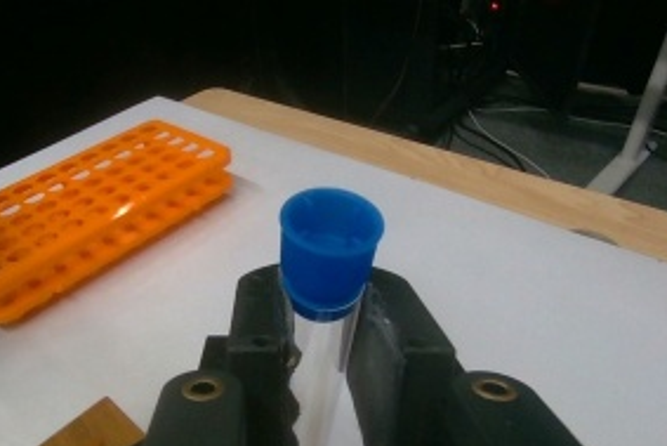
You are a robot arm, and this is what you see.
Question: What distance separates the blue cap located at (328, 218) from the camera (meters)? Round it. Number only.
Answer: 0.08

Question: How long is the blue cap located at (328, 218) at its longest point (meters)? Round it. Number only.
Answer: 0.02

